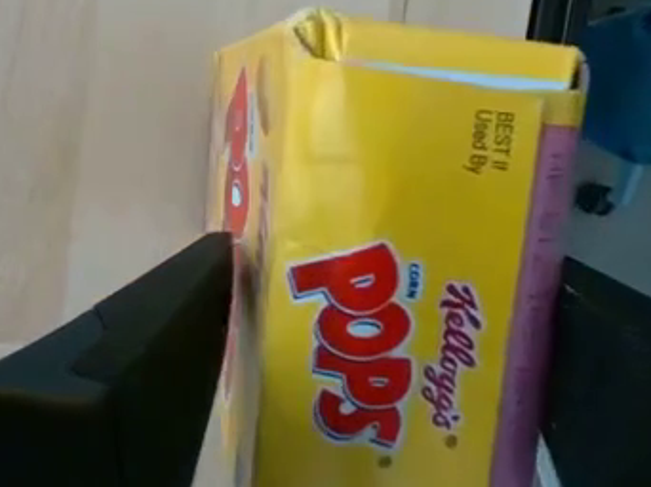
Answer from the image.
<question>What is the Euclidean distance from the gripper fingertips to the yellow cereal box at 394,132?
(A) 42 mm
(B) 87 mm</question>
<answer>(A)</answer>
